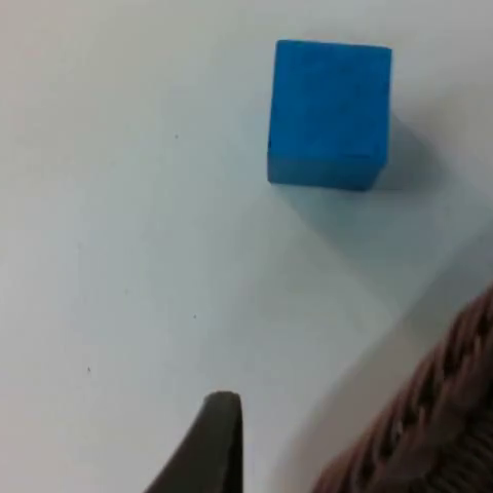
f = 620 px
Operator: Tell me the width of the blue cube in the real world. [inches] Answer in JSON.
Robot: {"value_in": 1.9}
